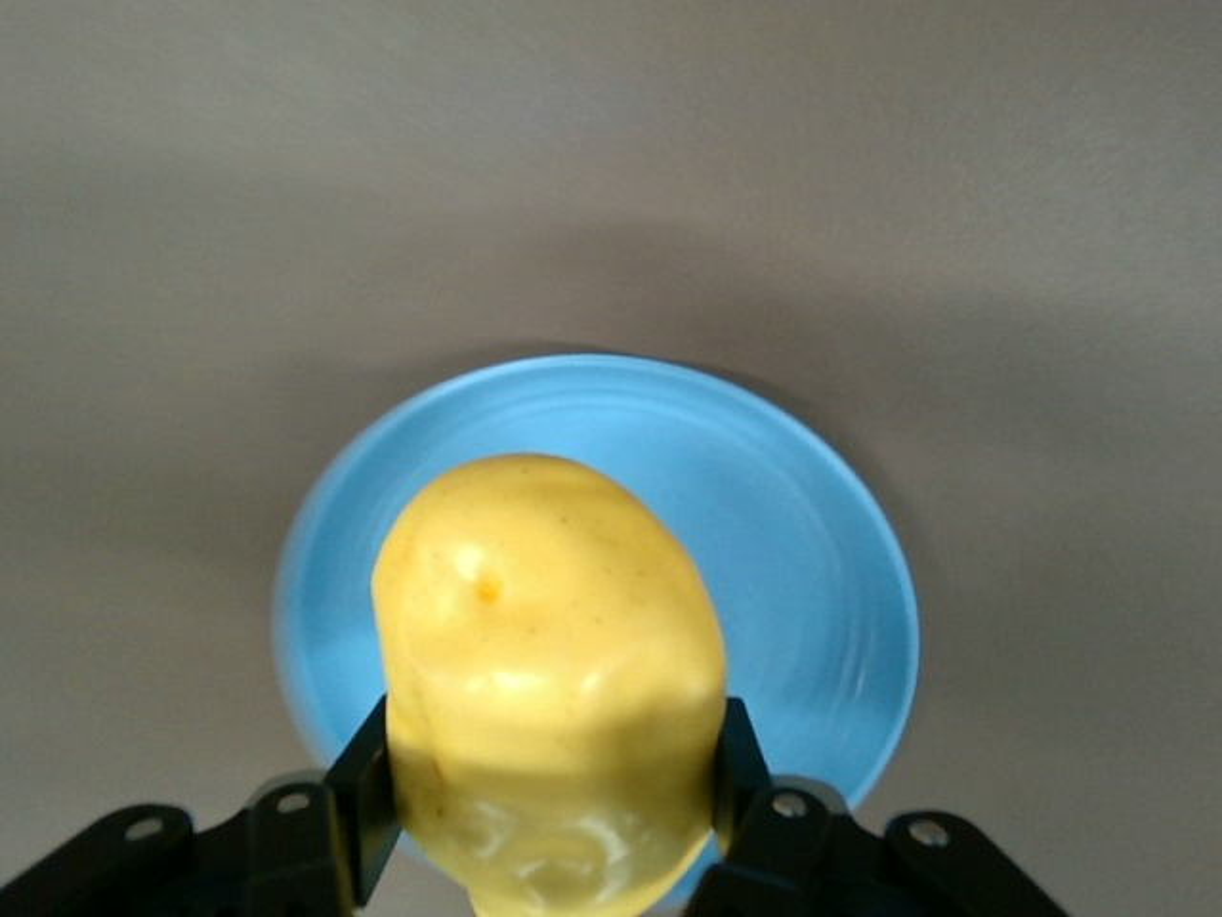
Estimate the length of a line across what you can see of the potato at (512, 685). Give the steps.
Actual size ≈ 6.0 cm
Endpoints: (386, 685), (726, 685)
Size in the image = 726 - 386 = 340 px
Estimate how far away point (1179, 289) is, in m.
0.203
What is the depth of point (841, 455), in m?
0.223
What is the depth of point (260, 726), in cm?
27.0
